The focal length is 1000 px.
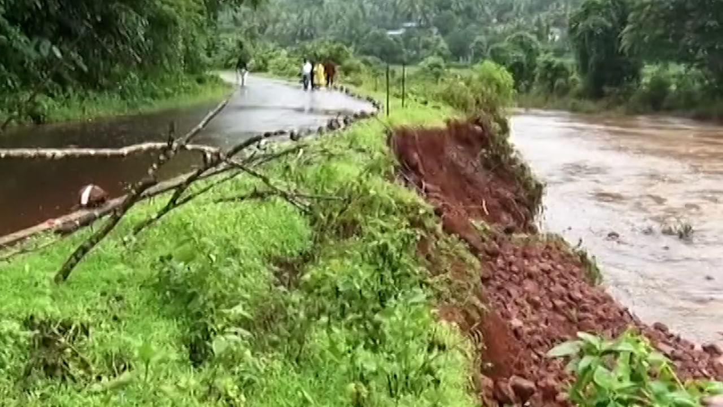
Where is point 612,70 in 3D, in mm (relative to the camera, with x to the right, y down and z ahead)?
(13596, -7204, 54094)

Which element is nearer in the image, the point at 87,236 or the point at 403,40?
the point at 87,236

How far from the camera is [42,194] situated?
10.3 m

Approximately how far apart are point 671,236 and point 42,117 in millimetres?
11585

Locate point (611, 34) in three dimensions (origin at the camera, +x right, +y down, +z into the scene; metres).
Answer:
(13.46, -9.08, 53.78)

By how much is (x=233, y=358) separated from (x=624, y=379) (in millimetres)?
2069

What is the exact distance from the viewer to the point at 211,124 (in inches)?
725

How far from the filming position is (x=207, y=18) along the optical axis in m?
25.7

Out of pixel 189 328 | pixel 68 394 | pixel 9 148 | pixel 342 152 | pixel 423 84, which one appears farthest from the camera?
pixel 423 84

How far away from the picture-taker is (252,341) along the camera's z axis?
5852 mm

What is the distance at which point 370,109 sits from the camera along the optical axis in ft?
64.5

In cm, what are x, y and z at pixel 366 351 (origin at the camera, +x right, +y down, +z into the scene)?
(3, 88, 595)

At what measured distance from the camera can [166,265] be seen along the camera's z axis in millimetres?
6484

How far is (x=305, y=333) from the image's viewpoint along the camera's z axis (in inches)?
239

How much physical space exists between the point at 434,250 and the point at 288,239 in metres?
1.92

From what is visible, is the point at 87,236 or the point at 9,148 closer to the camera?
the point at 87,236

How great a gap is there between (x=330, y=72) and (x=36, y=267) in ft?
80.0

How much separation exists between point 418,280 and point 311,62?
79.3 ft

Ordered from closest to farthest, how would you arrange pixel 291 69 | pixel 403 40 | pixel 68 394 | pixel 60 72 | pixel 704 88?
pixel 68 394 < pixel 60 72 < pixel 291 69 < pixel 704 88 < pixel 403 40

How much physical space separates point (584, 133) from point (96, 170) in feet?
92.7

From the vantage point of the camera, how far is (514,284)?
35.7 ft

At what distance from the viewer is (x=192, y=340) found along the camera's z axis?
19.1 ft
